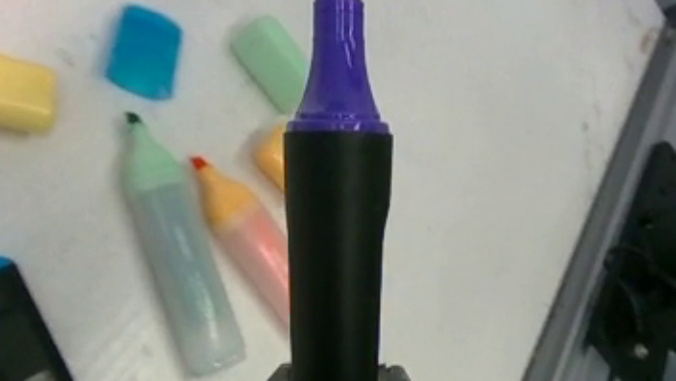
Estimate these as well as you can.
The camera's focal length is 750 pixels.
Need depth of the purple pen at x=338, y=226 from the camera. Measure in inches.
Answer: 4.2 inches
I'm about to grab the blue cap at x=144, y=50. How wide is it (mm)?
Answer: 26 millimeters
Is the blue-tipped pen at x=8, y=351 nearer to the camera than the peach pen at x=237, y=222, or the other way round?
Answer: the blue-tipped pen
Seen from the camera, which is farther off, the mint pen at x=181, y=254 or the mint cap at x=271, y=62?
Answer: the mint cap
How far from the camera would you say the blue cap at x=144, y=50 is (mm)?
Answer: 292 millimeters
